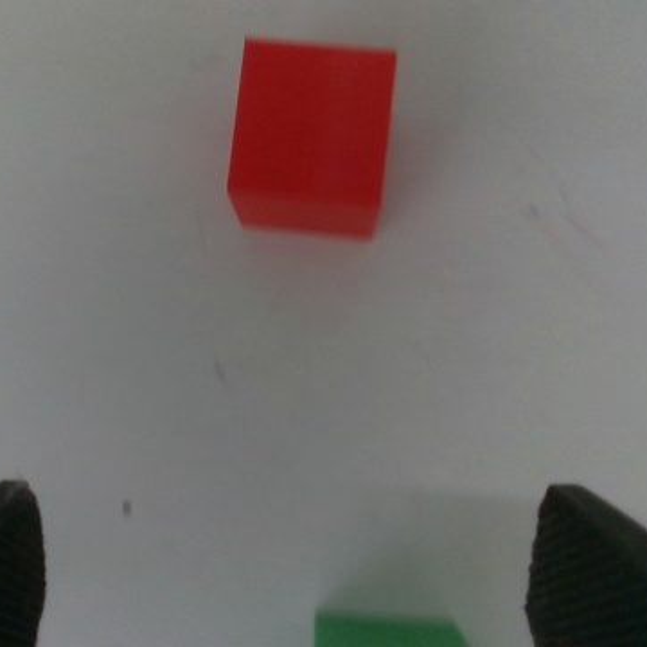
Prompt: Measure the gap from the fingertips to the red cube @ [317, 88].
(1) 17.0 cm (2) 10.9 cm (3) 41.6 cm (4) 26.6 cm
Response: 1

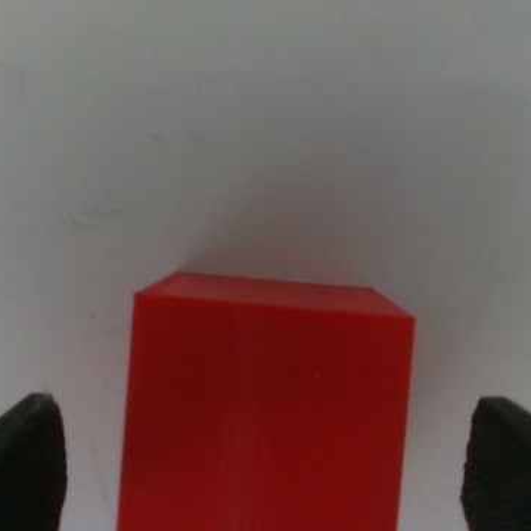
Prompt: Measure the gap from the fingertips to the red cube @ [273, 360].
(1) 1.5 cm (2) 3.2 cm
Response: 1

